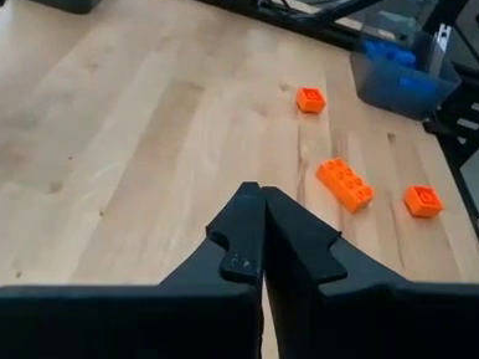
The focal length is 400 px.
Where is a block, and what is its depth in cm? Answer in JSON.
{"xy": [348, 186], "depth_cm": 46.7}
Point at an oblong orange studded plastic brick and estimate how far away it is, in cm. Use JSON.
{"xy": [312, 102], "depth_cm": 58.7}
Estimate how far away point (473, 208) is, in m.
0.533
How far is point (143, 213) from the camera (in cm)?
38.7
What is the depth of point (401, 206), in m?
0.496
